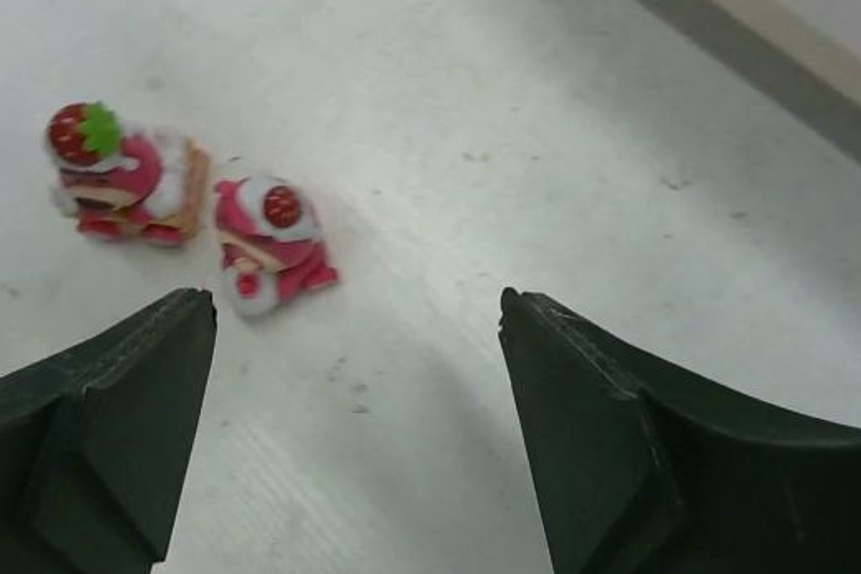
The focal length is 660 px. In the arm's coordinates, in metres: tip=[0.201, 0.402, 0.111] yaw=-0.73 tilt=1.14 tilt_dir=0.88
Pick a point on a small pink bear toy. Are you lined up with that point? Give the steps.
Small pink bear toy: at (274, 257)
Where the gripper would land, going straight down: (377, 319)
Error right in the picture ≈ -0.032 m
Error up in the picture ≈ 0.017 m
Picture right, in the arm's axes = (cos(yaw), sin(yaw)) = (cos(-0.73), sin(-0.73)) = (0.745, -0.667)
Picture up, in the arm's axes = (-sin(yaw), cos(yaw)) = (0.667, 0.745)
Move = error right * picture right + error up * picture up = -0.032 * (0.745, -0.667) + 0.017 * (0.667, 0.745) = (-0.013, 0.034) m
Target = tip + move = (0.201, 0.402) + (-0.013, 0.034) = (0.188, 0.436) m
Distance to move = sqrt((-0.013)^2 + 0.034^2) = 0.036 m
Lined up (within 0.02 m)? 0.036 >= 0.02, so no
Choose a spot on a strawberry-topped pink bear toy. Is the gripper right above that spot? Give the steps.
Strawberry-topped pink bear toy: at (130, 181)
Where the gripper would land, going straight down: (377, 319)
Error right in the picture ≈ -0.085 m
Error up in the picture ≈ 0.044 m
Picture right, in the arm's axes = (cos(yaw), sin(yaw)) = (cos(-0.73), sin(-0.73)) = (0.745, -0.667)
Picture up, in the arm's axes = (-sin(yaw), cos(yaw)) = (0.667, 0.745)
Move = error right * picture right + error up * picture up = -0.085 * (0.745, -0.667) + 0.044 * (0.667, 0.745) = (-0.034, 0.089) m
Target = tip + move = (0.201, 0.402) + (-0.034, 0.089) = (0.167, 0.491) m
Distance to move = sqrt((-0.034)^2 + 0.089^2) = 0.095 m
Lined up (within 0.02 m)? 0.095 >= 0.02, so no
